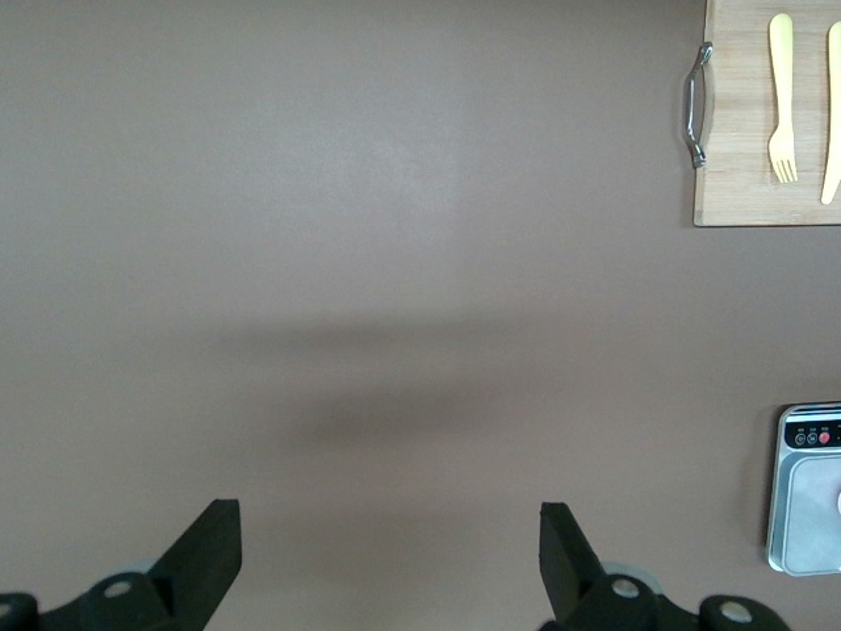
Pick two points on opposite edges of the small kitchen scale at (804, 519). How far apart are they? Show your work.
Real span: about 19.9 cm
Edge pixels: (804, 404), (804, 575)
Span in pixels = 575 - 404 = 171 px
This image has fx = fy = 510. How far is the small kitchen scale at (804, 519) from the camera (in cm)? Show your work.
Distance = focal length * real span / span in pixels = 510 * 19.9 / 171 = 59.4 cm
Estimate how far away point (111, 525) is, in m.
0.520
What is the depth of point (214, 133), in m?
0.468
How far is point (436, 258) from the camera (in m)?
0.508
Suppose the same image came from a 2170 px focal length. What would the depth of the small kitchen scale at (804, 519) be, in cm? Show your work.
Distance = focal length * real span / span in pixels = 2170 * 19.9 / 171 = 252.5 cm
